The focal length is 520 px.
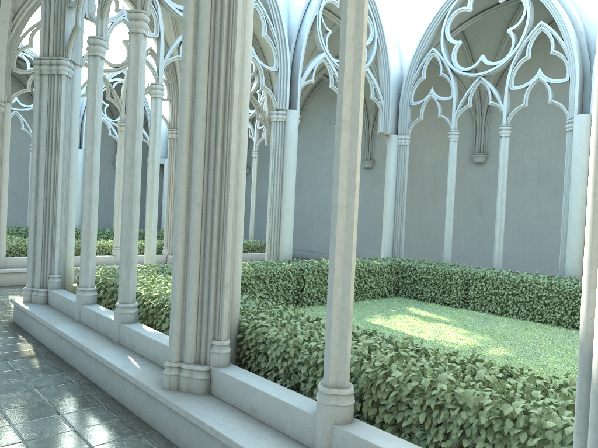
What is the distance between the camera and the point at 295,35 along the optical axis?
11.2 meters

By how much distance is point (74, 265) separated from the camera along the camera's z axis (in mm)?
12704

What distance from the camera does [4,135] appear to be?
1153 cm

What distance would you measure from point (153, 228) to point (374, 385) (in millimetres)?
6402

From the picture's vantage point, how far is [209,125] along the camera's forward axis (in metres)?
4.37

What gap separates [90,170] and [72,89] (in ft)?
6.82

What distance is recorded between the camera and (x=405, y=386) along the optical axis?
3.36m

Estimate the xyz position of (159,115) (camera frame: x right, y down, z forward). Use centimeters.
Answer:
(-244, -191, 908)

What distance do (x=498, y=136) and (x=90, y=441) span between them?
14.8 m

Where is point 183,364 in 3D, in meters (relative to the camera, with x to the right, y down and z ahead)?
(-0.98, 1.19, 4.38)

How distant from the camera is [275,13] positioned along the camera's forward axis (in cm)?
1057

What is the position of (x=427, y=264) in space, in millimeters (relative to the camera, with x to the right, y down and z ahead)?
(2912, 918, 11711)

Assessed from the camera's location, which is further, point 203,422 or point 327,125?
point 327,125

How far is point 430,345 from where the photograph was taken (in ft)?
13.3

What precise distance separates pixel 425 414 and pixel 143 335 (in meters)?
3.19

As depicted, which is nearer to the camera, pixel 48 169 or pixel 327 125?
pixel 48 169

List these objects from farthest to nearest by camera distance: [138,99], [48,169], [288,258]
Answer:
[288,258], [48,169], [138,99]

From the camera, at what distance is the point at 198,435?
12.8 feet

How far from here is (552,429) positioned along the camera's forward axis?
8.88 ft

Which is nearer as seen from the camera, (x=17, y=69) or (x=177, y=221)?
(x=177, y=221)

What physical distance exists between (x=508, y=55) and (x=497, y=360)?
289 inches

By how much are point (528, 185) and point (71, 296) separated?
506 inches

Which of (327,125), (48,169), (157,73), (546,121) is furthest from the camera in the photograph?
(327,125)
